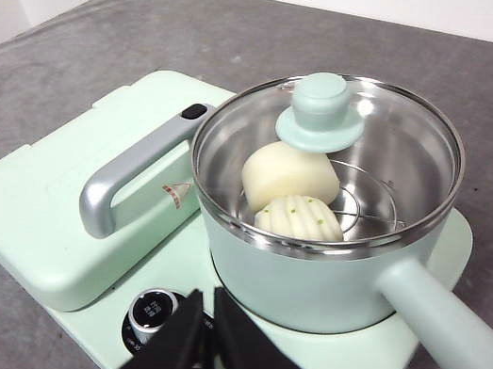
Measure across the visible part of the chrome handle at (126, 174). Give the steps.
Actual size ≈ 11.1 cm
Edges: (84, 226), (175, 115)
Apparent size = √((175 - 84)² + (226 - 115)²) = 144 px
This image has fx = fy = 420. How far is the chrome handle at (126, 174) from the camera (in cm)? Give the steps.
Depth = focal length · actual size / apparent size = 420 · 11.1 / 144 = 32.4 cm
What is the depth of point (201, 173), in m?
0.27
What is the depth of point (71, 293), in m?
0.29
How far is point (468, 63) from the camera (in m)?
0.56
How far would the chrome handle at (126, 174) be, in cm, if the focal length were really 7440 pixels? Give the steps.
Depth = focal length · actual size / apparent size = 7440 · 11.1 / 144 = 573.5 cm
